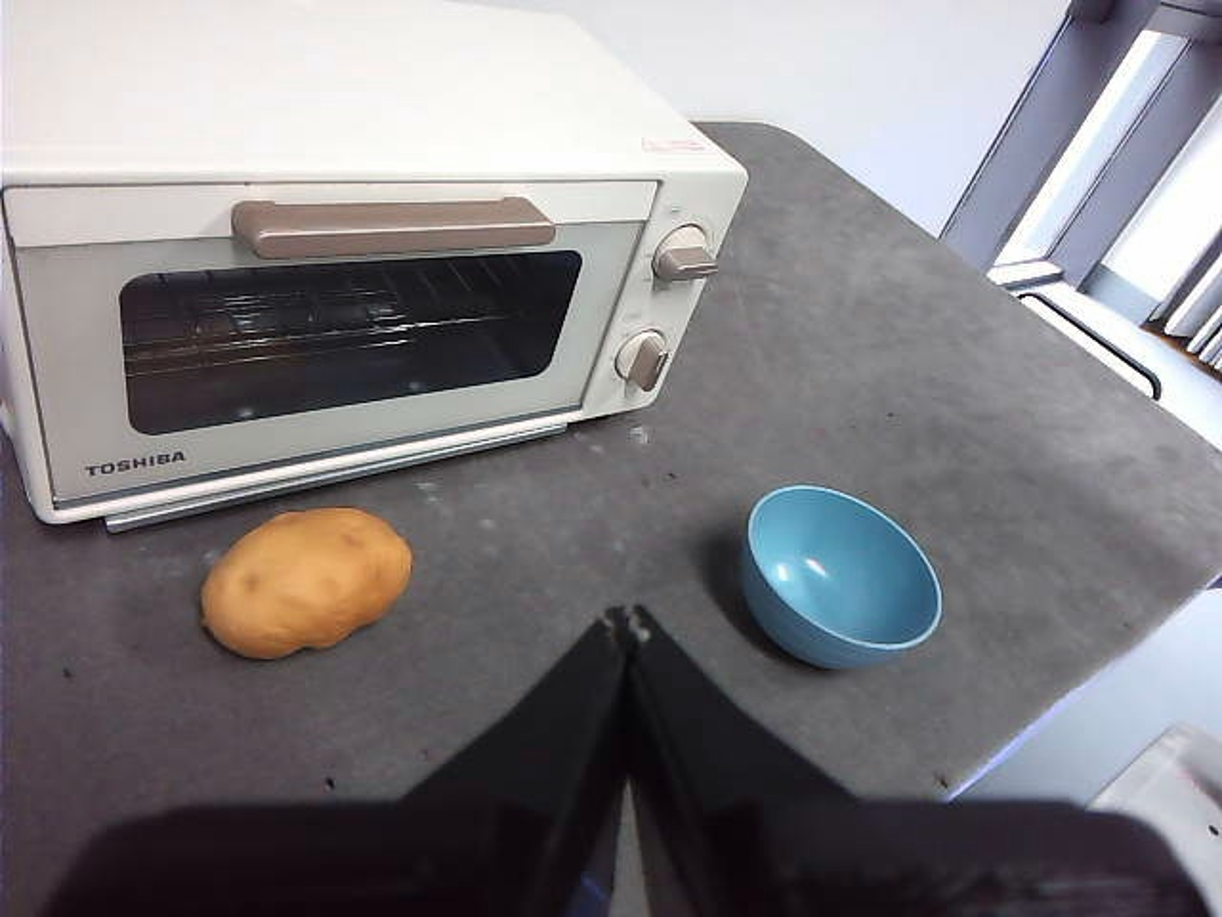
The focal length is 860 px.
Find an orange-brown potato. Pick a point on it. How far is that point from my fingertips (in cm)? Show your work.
Where the fingertips would meet: at (632, 667), depth ≈ 12.3 cm
Orange-brown potato: at (308, 579), depth ≈ 39.0 cm
Ahead = object depth - fingertip depth = 39.0 - 12.3 = 26.7 cm
Right of the fingertips ≈ -14.3 cm
Down from the fingertips ≈ 2.4 cm
Total distance = sqrt(ahead^2 + right^2 + down^2) = sqrt(26.7^2 + (-14.3)^2 + 2.4^2) = 30.4 cm
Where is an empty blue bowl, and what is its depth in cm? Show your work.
Pixel: (841, 575)
Opposite edges: (741, 576), (936, 576)
Size in pixels = 936 - 741 = 195 px
Real size ≈ 11.8 cm
Depth = focal length * real size / size in pixels = 860 * 11.8 / 195 = 52.0 cm
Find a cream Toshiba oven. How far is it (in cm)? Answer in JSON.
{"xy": [346, 287], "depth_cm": 40.2}
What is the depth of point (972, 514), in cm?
68.1
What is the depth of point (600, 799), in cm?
9.9
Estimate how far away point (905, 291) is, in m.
0.949
